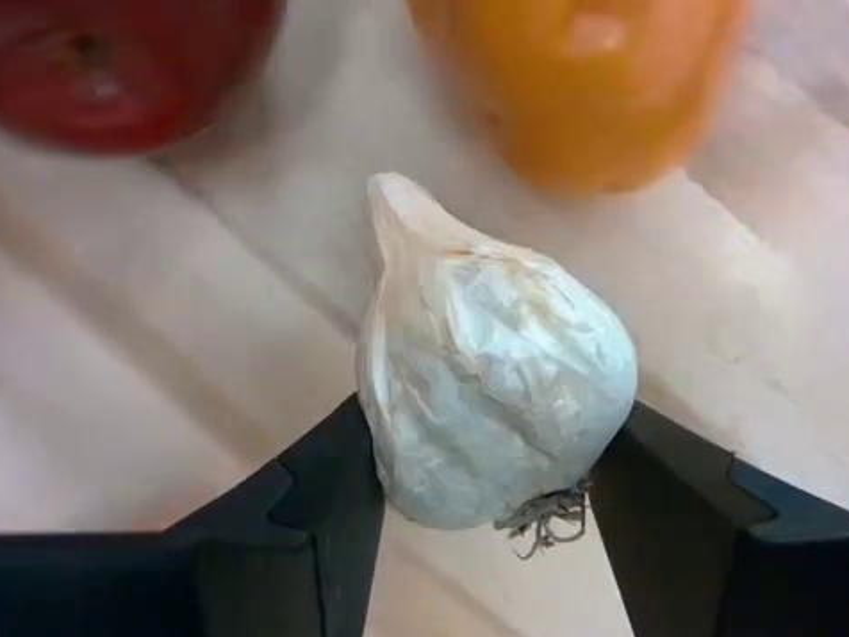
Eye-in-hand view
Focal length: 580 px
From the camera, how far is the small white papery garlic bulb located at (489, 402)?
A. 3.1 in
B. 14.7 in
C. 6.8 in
A
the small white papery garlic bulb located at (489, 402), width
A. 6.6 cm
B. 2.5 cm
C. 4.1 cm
C
